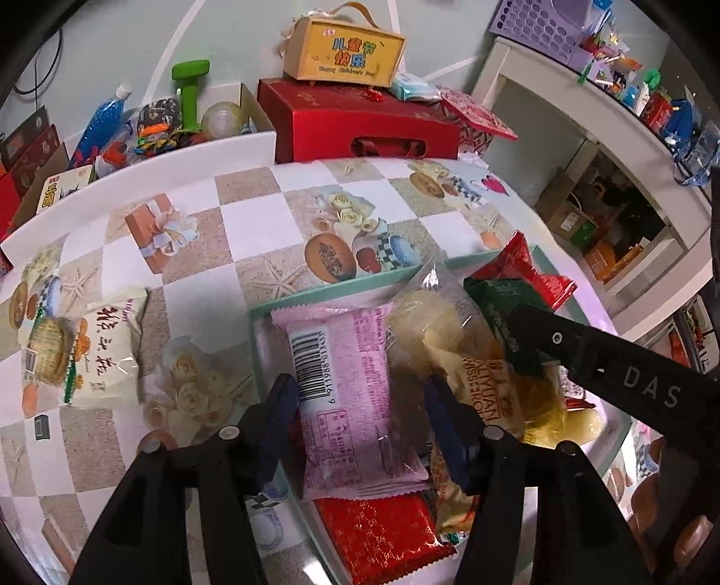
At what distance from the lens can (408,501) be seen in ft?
0.375

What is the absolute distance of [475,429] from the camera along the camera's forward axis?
0.077 meters

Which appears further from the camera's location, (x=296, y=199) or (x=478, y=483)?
(x=296, y=199)

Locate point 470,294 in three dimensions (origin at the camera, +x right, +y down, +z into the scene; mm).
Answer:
(73, -10, 171)

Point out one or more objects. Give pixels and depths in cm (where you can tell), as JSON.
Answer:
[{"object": "pink snack packet", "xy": [351, 386]}, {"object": "tray", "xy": [256, 333], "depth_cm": 15.5}, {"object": "desk", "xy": [251, 224], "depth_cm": 21.7}, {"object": "cream packet", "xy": [107, 355]}]

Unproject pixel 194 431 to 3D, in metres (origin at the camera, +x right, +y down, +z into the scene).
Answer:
(-0.099, 0.074, 0.134)

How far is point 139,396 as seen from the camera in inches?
5.16

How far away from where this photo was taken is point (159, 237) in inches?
7.33

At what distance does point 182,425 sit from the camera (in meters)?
0.133

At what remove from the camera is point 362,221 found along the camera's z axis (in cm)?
24.9

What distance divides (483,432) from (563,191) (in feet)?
5.568

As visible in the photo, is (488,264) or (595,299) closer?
(488,264)

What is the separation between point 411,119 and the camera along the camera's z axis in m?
0.372

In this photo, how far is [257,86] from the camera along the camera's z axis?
384 mm

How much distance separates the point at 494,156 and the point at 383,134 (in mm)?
862

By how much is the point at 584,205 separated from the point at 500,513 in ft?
6.184

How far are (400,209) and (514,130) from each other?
102.2 cm

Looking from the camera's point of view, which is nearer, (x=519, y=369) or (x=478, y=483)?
(x=478, y=483)
